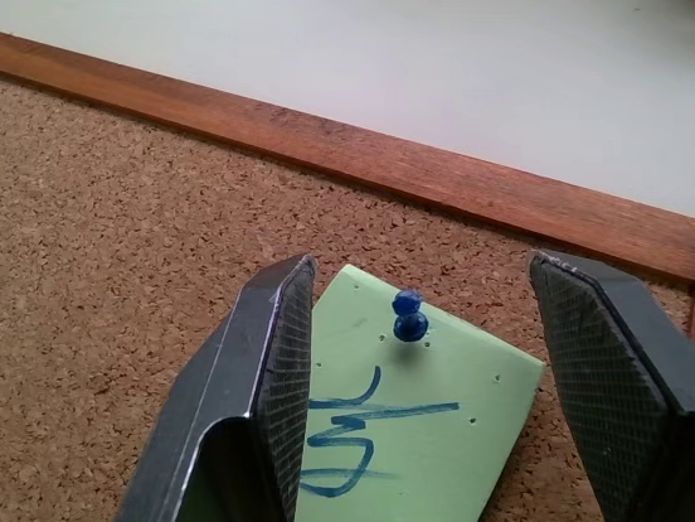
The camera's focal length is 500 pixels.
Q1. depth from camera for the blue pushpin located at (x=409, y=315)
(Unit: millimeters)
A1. 107

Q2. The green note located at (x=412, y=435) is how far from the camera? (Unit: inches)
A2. 4.0

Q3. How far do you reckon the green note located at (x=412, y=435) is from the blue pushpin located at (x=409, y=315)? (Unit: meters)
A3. 0.025

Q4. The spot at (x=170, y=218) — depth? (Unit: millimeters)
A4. 137

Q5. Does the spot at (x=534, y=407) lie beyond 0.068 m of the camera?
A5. yes

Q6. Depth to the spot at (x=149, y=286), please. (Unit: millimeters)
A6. 127

